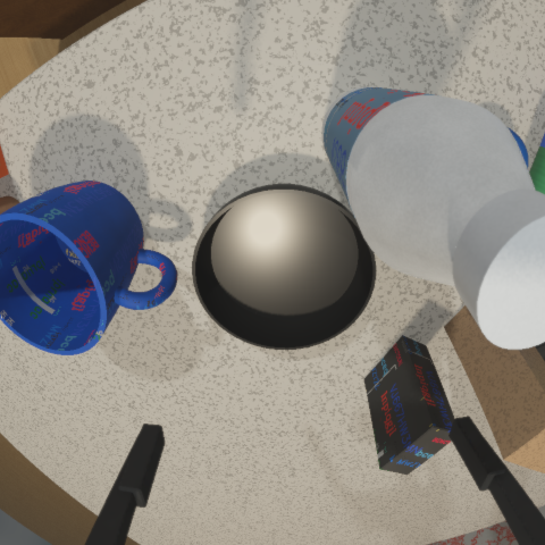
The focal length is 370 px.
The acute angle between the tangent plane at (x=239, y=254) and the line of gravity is 90°.
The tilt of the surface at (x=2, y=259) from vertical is 2°.
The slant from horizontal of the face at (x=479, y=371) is 90°.
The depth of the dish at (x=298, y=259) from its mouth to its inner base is 26 mm.
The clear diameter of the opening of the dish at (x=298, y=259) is 110 mm.
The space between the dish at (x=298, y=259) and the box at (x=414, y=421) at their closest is 60 mm.
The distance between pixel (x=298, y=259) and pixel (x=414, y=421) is 136 mm.
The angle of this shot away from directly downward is 30°.
